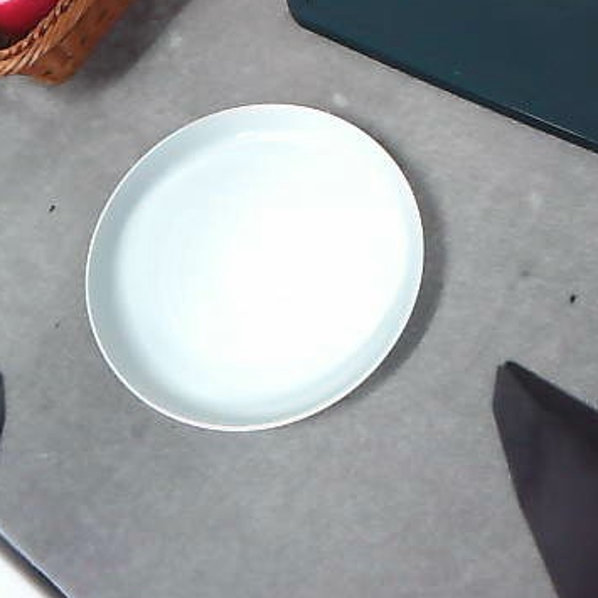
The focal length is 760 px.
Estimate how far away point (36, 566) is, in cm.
38.1
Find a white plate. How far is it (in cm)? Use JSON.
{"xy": [258, 261], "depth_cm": 41.6}
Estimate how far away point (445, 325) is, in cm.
37.9
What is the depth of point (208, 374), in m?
0.395
